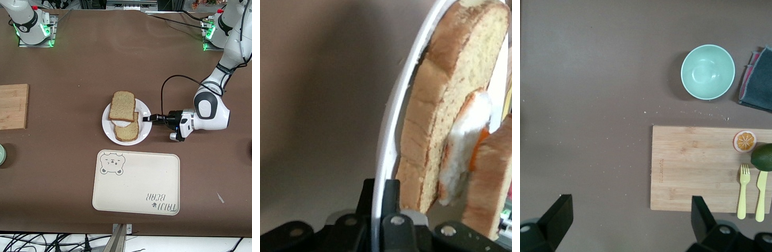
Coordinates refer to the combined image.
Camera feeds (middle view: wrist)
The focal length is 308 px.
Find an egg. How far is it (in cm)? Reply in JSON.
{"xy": [465, 141], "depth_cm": 19.0}
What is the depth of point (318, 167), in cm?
20.5
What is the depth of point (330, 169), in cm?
21.7
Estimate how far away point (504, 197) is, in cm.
20.2
